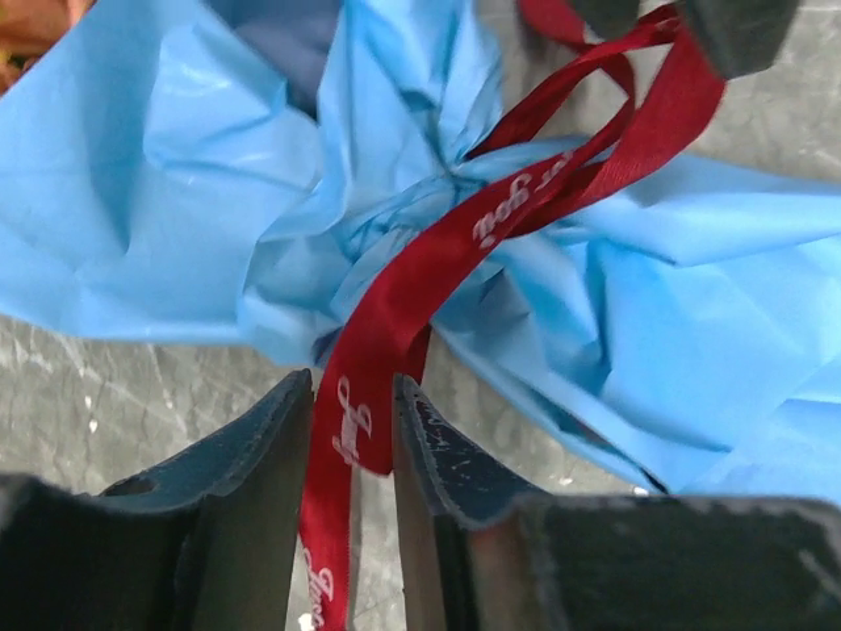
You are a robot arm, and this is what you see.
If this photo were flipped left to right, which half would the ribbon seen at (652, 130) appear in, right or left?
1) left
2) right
1) left
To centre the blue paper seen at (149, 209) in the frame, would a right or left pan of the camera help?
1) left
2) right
1) left
